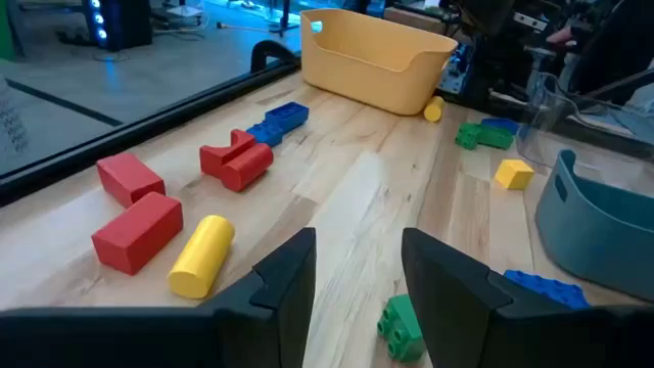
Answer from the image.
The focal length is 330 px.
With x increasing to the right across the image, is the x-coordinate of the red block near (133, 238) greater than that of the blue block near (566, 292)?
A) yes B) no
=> B)
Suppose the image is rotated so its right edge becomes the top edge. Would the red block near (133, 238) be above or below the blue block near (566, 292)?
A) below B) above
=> A)
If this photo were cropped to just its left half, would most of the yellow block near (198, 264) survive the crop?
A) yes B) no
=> A)
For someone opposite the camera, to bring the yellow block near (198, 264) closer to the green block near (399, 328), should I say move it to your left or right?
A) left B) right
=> A)
